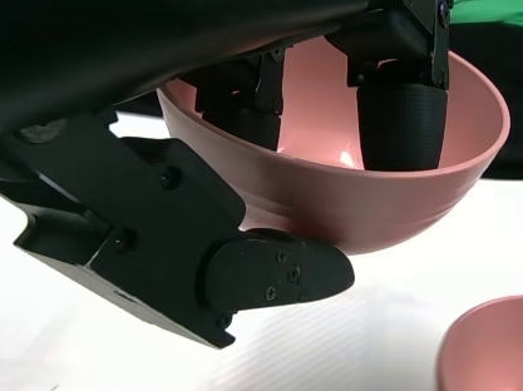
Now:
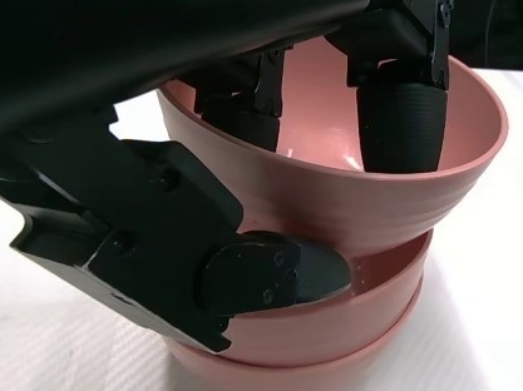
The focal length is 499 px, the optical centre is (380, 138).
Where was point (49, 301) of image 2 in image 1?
out of view
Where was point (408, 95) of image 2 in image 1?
moved
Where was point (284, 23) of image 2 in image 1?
on the gripper
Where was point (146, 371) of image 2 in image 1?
out of view
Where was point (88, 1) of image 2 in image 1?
on the gripper
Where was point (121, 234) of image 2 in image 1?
on the gripper
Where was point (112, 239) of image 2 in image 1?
on the gripper
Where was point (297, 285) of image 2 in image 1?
on the gripper
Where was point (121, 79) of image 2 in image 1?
on the gripper
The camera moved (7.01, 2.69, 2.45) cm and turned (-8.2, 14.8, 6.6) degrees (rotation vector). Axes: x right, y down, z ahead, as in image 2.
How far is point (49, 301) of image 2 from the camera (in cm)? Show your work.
In image 1: out of view, so can't triangulate
Estimated depth ≈ 23.1 cm
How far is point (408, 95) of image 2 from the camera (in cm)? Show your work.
In image 1: it moved, so can't triangulate
Estimated depth ≈ 12.7 cm
